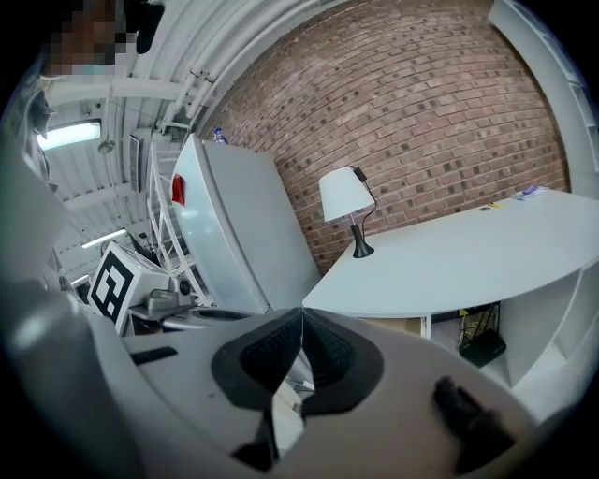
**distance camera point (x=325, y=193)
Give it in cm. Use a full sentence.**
Judging by eye, point (x=325, y=193) is 53.3 cm from the camera.

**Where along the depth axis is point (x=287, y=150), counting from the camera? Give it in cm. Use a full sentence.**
Relative to the camera, point (x=287, y=150) sits at a depth of 90.7 cm.

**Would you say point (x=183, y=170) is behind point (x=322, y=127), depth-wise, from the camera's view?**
nope

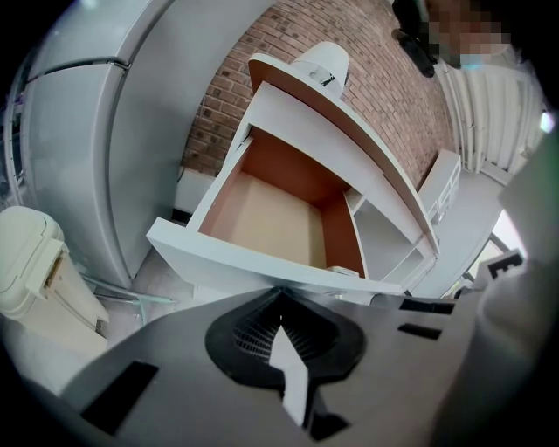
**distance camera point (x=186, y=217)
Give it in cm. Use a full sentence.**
Judging by eye, point (x=186, y=217) is 76.8 cm from the camera.

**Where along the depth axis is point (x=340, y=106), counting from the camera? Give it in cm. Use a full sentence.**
Relative to the camera, point (x=340, y=106) sits at a depth of 14.3 cm.

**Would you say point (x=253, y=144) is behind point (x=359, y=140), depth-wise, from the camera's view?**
yep

